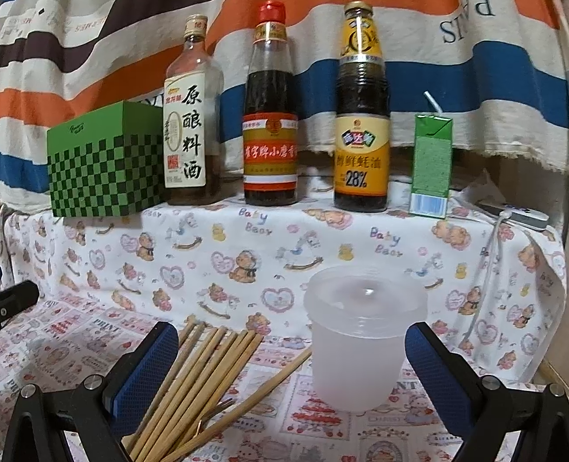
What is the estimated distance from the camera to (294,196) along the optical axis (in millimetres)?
310

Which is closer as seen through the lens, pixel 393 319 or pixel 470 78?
pixel 393 319

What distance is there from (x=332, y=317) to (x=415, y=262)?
13.1 cm

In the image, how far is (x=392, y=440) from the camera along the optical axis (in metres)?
0.15

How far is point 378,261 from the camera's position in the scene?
260mm

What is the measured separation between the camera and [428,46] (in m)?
0.25

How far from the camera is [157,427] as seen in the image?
158 mm

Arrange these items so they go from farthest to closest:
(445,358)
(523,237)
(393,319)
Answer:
(523,237) → (393,319) → (445,358)

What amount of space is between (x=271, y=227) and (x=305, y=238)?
36 mm

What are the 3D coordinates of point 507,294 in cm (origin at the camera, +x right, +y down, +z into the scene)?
(26.0, 7.1, 23.2)

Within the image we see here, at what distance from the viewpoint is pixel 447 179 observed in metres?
0.24

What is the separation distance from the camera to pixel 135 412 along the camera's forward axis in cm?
6.1

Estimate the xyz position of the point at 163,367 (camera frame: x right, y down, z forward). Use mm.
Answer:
(-45, 50, 85)

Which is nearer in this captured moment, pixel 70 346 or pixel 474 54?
pixel 474 54

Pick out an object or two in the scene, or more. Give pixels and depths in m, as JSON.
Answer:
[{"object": "translucent plastic cup", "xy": [364, 337], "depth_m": 0.158}, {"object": "green drink carton", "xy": [432, 168], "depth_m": 0.242}]

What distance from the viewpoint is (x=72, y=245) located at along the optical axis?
0.33 metres

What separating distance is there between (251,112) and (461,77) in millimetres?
260

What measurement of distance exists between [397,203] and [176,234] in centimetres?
27.4
